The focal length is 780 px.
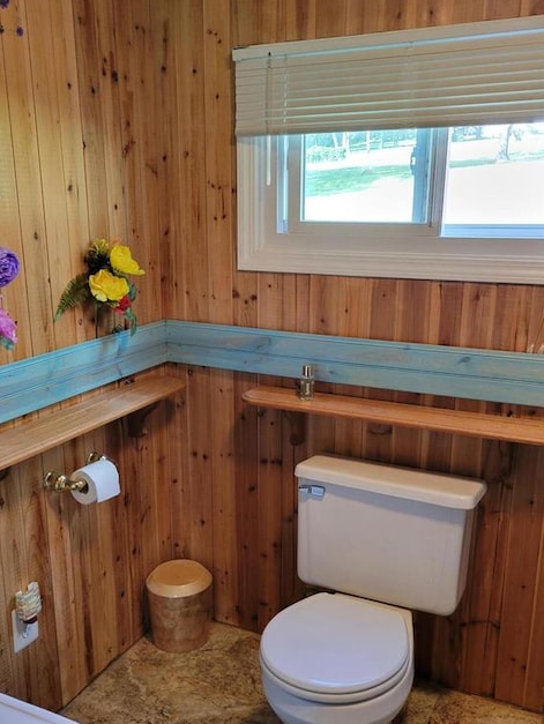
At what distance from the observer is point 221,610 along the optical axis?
2855 millimetres

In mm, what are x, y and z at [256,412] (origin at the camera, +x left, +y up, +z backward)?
(51, -172, -2617)

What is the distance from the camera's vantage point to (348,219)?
241 centimetres

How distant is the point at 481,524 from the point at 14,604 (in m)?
1.39

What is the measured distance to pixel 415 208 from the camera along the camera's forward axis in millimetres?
2311

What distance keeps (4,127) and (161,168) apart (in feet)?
2.28

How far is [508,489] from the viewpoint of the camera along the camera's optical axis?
2294mm

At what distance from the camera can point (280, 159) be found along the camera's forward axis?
2.45 meters

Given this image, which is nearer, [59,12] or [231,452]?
[59,12]

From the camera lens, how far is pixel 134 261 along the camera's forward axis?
242 centimetres

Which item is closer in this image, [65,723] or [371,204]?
[65,723]

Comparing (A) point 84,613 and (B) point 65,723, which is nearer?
(B) point 65,723

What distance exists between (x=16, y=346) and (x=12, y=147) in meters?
0.51

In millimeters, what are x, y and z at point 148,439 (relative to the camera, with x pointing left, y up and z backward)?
(430, -269, -2683)

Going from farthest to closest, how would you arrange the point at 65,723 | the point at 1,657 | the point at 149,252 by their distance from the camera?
1. the point at 149,252
2. the point at 1,657
3. the point at 65,723

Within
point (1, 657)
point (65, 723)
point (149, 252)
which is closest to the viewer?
point (65, 723)

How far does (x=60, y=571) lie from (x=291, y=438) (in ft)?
2.76

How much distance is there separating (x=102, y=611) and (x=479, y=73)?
6.48ft

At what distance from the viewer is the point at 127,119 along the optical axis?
2.44 metres

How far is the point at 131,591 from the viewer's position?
8.80 ft

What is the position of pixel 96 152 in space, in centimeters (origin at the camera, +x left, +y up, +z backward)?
(52, 61, -232)

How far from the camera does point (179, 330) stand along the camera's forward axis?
2.66 metres

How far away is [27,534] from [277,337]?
3.19 feet
